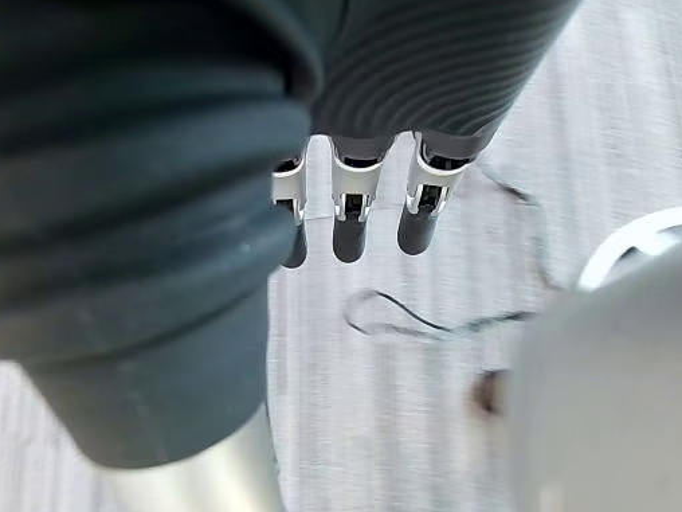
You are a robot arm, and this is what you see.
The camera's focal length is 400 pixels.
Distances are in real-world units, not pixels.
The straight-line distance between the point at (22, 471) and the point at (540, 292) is 41.1 inches.
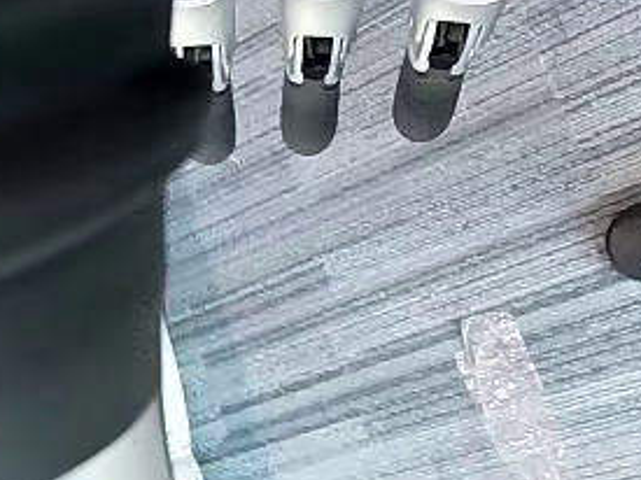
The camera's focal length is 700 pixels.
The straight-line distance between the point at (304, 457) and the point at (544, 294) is 10.0 inches.
